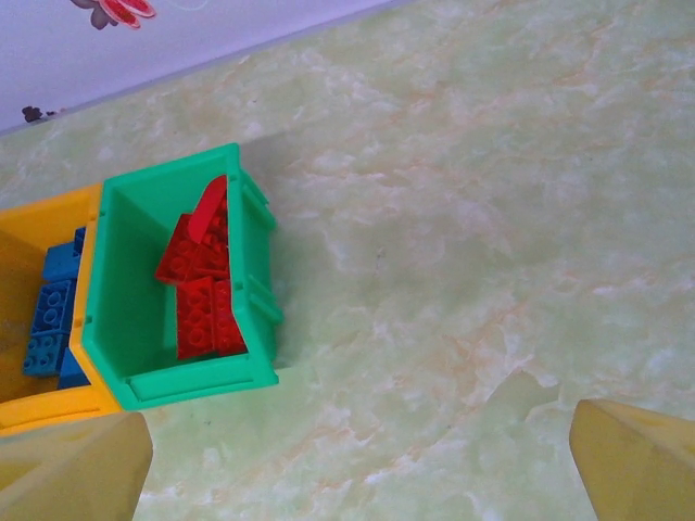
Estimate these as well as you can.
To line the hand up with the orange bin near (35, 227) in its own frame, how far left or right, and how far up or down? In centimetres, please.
The in-plane displacement from the gripper axis to the orange bin near (35, 227) amounts to 28.1 cm to the left and 5.6 cm down.
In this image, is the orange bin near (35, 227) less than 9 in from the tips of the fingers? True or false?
false
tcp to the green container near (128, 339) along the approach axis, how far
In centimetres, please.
It's 19.5 cm.
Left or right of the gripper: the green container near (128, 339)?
Looks like left.
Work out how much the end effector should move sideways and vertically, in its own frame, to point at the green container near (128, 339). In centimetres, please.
The gripper should go 17.0 cm to the left and 11.5 cm down.
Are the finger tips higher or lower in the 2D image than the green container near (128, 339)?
The finger tips are lower in the 2D image.
